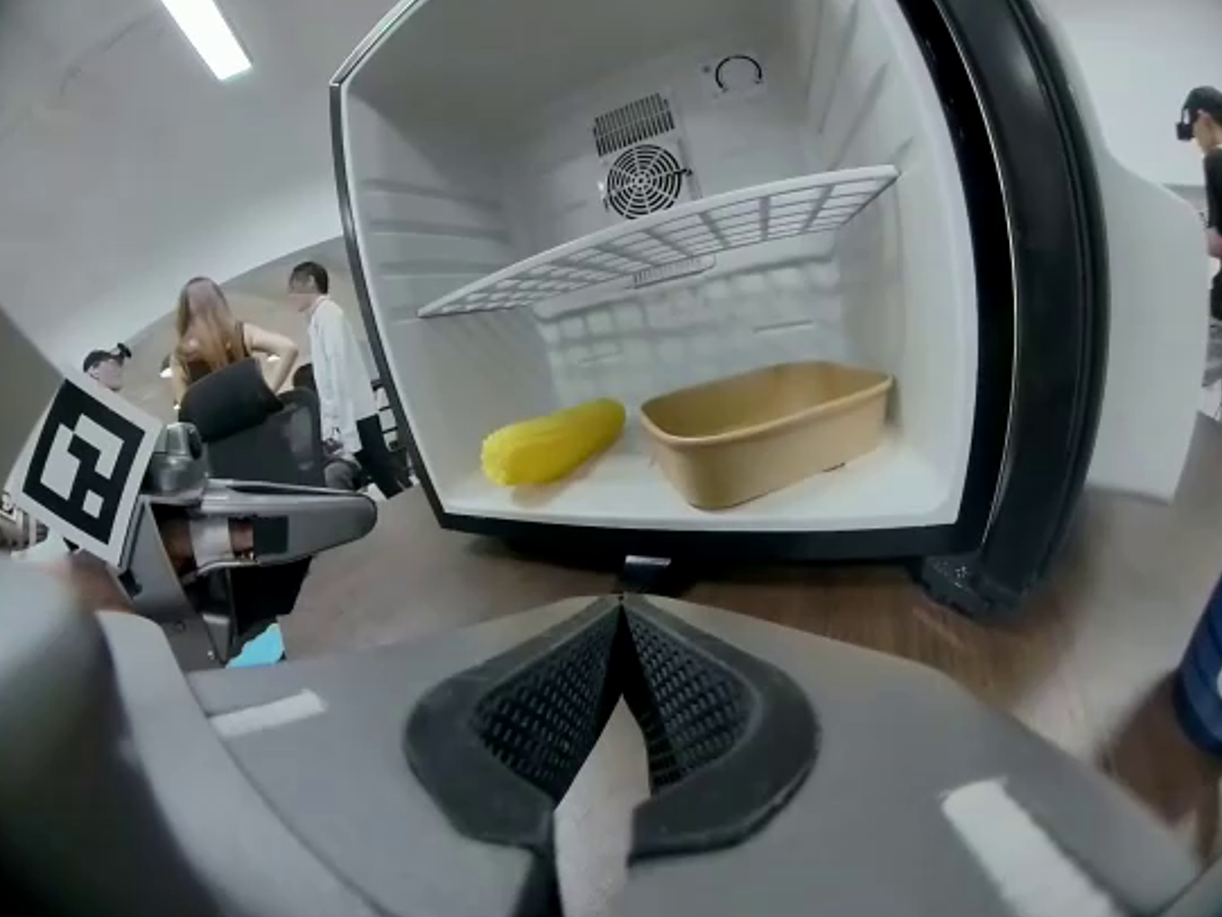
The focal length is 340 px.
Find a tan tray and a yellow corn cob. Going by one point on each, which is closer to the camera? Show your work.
Tan tray: pixel (737, 437), depth: about 16.8 cm
Yellow corn cob: pixel (540, 450), depth: about 26.2 cm
Compare the depths: 16.8 < 26.2
Closer: tan tray
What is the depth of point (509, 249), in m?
0.384
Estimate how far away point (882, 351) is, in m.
0.205
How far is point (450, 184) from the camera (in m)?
0.298
